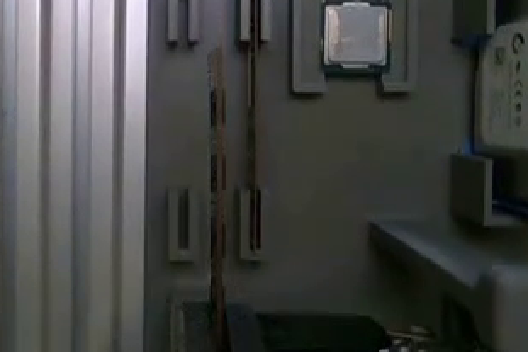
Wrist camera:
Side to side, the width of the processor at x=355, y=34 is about 3.3 cm.
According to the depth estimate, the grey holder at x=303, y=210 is 35.7 cm from the camera.
